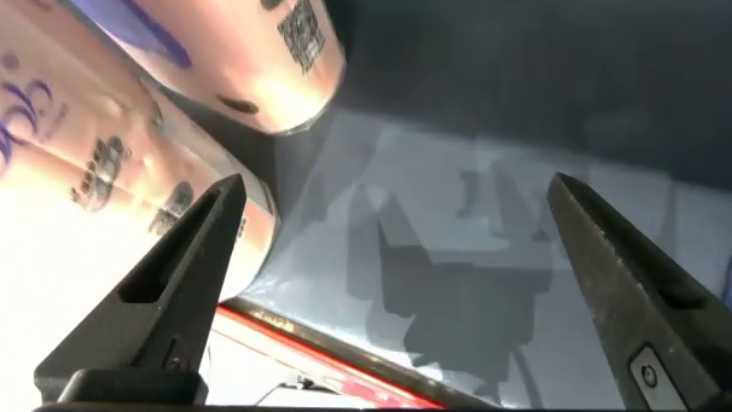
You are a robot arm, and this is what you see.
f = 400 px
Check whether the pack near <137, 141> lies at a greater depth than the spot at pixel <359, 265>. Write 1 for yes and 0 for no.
0
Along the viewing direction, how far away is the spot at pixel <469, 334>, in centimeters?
21.7
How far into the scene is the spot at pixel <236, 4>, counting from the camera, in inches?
6.2
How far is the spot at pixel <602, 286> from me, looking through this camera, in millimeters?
94
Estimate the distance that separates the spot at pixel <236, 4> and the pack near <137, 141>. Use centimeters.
6.7
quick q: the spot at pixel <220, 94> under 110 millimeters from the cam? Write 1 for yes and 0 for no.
0
